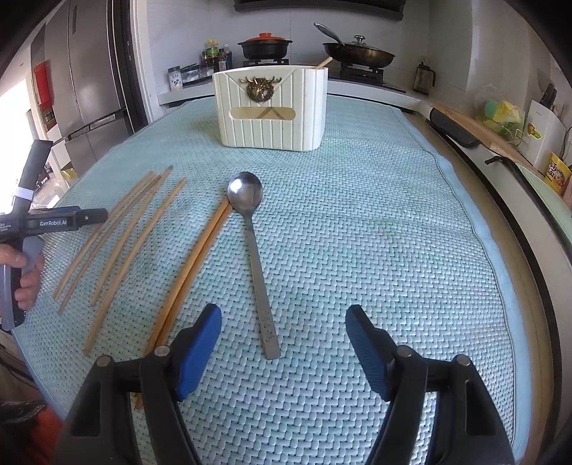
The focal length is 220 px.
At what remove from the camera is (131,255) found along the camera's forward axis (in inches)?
6.97

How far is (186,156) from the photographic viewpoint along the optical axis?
1.022 feet

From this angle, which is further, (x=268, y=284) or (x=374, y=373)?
(x=268, y=284)

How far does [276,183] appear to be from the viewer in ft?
0.79

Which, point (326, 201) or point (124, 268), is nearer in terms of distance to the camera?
point (124, 268)

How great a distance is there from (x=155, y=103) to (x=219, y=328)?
3.259 feet

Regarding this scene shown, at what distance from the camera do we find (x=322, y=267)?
0.559 ft

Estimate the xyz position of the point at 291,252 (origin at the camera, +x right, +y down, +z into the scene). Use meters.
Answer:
(0.008, 0.004, 0.180)

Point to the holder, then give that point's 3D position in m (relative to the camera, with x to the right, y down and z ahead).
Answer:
(271, 107), at (-0.014, -0.190, 0.255)

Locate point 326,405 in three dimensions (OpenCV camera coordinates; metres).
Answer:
(0.026, 0.093, 0.103)

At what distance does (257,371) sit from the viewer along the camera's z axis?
4.70 inches

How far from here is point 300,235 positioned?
19.3 centimetres

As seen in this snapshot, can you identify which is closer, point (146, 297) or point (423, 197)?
point (146, 297)

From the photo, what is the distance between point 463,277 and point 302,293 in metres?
0.16

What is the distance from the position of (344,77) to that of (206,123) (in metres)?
0.63

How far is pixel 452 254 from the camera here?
0.565 ft

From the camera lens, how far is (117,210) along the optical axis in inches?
9.01

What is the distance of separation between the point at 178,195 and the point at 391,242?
238 mm
